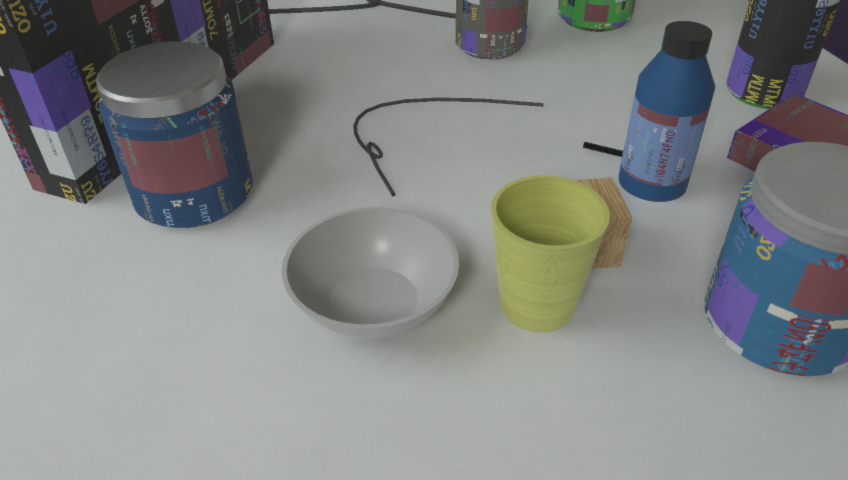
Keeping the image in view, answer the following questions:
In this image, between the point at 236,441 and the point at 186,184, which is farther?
the point at 186,184

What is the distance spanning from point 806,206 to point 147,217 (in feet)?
1.367

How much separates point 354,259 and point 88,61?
0.781ft

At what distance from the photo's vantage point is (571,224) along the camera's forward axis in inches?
17.57

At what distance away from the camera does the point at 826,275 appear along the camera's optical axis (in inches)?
14.36

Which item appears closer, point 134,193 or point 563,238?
point 563,238

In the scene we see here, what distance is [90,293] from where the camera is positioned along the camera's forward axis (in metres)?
0.478

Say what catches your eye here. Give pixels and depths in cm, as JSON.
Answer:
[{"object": "bolt", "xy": [603, 149], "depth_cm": 58.4}, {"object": "bowl", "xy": [370, 271], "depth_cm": 48.4}]

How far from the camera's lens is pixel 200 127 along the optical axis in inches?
18.74

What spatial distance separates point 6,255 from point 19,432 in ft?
0.521

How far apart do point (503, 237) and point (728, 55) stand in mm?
436

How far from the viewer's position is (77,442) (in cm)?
39.3

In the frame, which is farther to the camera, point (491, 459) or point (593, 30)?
point (593, 30)

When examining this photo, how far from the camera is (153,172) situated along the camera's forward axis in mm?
487

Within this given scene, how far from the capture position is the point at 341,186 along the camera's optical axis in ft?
1.842

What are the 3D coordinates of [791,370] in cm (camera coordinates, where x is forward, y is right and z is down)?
(41.2, 20.7, 7.3)

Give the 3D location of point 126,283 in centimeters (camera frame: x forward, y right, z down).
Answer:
(48.4, -19.7, 2.9)

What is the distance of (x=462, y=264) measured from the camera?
19.46 inches
